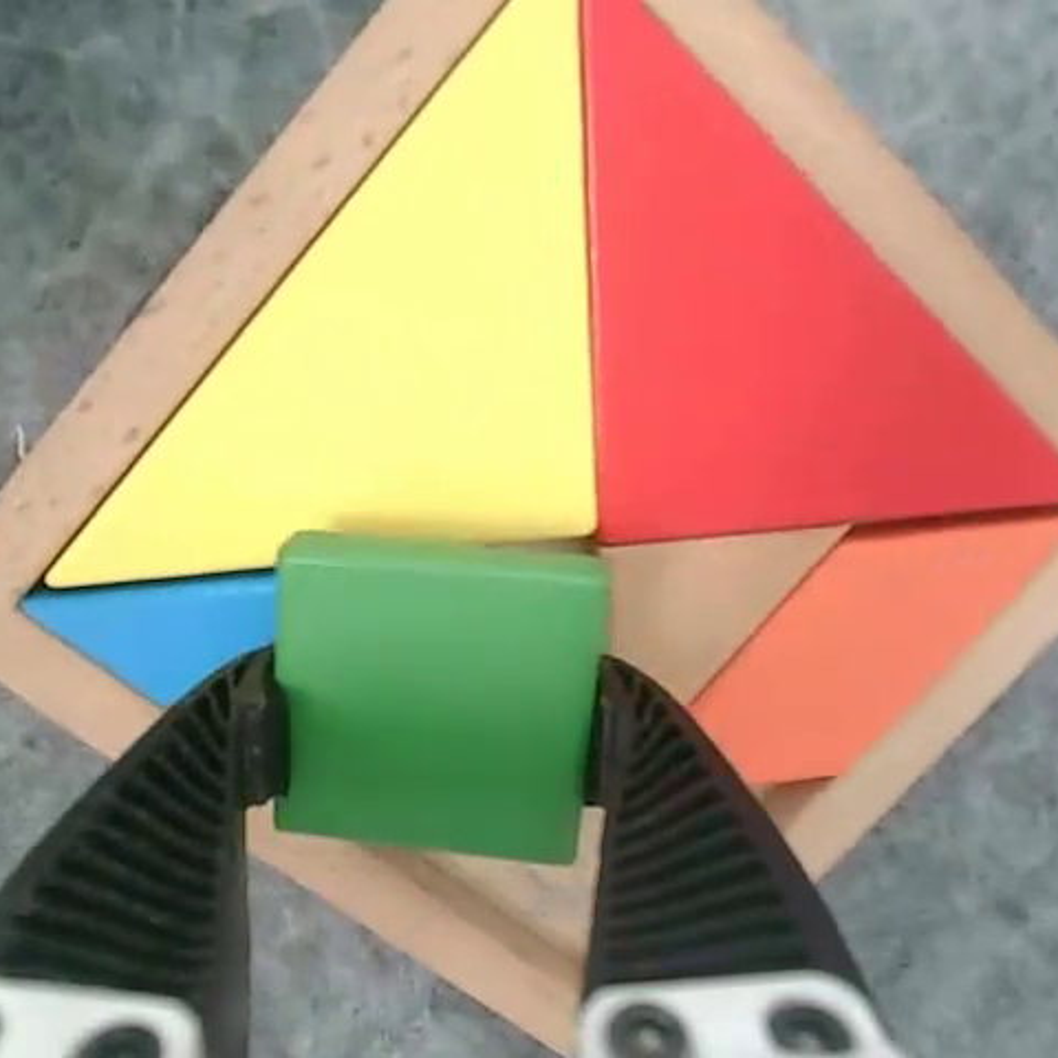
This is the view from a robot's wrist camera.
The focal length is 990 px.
The physical width of the green square comes out to 3.6 cm.
The green square sits 11.3 cm from the camera.
The Euclidean distance from the red triangle at <759, 331> to the yellow triangle at <386, 353> measures 4.7 cm.
